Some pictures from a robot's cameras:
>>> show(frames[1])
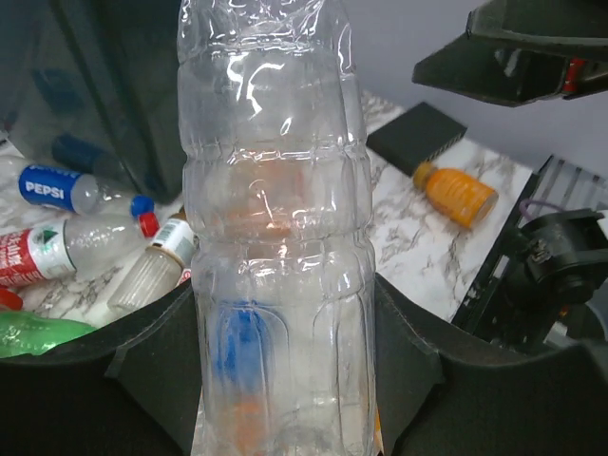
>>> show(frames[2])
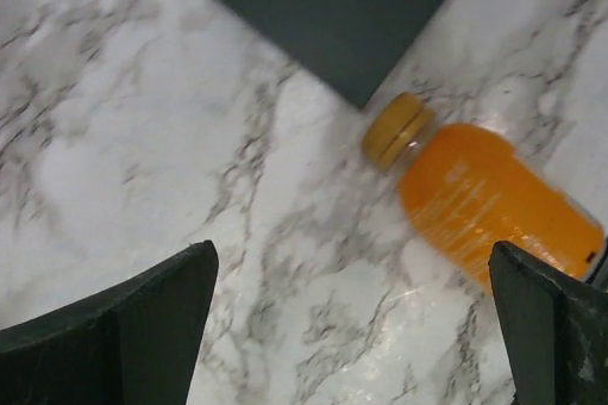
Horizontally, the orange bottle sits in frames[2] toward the right.
